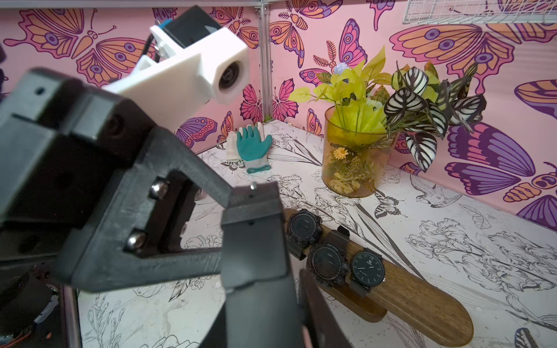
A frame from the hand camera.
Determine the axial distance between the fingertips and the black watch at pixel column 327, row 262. Approximately 11.9 centimeters.
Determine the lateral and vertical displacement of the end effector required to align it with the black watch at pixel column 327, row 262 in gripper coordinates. 7.0 centimeters right / 12.9 centimeters down.
